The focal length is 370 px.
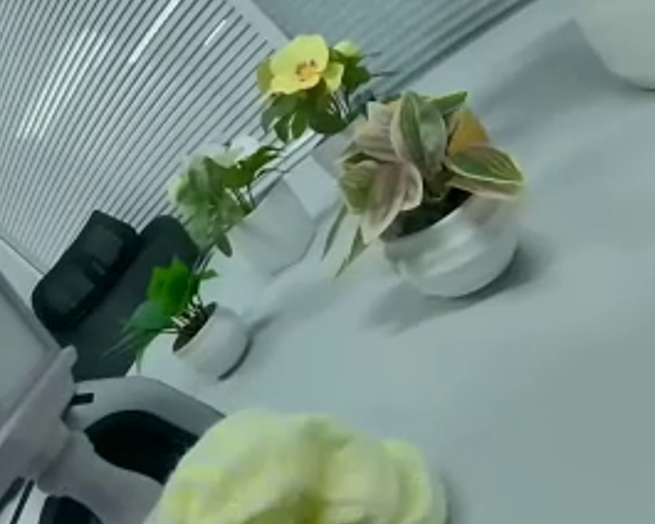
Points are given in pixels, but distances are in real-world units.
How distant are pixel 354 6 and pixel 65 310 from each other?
3.164ft

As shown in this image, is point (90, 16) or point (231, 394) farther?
point (90, 16)

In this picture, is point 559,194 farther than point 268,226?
No

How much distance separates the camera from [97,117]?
2.664 feet

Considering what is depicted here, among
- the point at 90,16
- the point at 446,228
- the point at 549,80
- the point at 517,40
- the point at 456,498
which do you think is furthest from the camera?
the point at 90,16

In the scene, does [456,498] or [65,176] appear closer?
[456,498]

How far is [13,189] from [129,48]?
619mm

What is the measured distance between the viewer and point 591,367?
0.362 feet

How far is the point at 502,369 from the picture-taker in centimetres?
13.2

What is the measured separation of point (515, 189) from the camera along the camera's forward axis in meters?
0.116

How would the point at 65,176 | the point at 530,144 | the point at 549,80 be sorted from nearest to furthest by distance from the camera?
1. the point at 530,144
2. the point at 549,80
3. the point at 65,176

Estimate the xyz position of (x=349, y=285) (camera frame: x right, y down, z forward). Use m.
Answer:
(0.016, 0.016, 0.261)

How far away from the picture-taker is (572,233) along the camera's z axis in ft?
0.530

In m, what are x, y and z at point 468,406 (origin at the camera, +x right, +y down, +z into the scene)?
(0.053, 0.050, 0.128)

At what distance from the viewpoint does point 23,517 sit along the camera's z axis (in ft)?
0.310

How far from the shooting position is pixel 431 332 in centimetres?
17.2

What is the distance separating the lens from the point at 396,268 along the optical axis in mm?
172

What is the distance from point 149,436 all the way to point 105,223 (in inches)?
33.66

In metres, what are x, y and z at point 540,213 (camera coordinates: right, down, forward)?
(0.108, -0.027, 0.187)

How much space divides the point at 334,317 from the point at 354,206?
0.106m

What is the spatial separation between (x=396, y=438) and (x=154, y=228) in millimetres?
880

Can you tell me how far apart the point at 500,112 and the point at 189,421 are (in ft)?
1.132

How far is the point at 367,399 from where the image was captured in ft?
0.537
